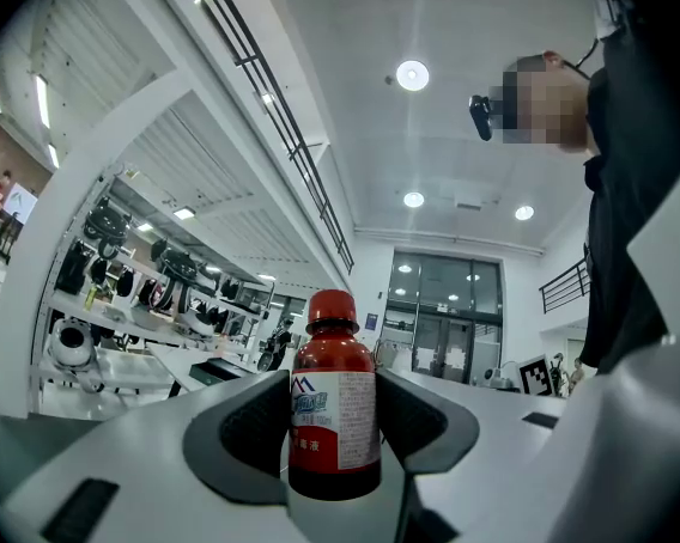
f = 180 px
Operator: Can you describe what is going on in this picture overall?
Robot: A gripper's dark jaws are on either side of a red-capped bottle with a white and red label, standing on a pale surface. Behind it is a bright indoor space with shelves of equipment on the left, glass doors at the back and round ceiling lights. A person in dark clothing, with the face pixelated, is at the right.
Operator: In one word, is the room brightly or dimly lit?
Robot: Brightly
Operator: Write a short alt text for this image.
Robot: A red-capped bottle between two dark gripper jaws in a bright, high-ceilinged room.
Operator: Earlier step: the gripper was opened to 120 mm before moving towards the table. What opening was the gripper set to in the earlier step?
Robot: 120 mm
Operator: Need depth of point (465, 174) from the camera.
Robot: 11.3 ft
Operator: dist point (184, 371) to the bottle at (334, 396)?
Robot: 3.3 ft
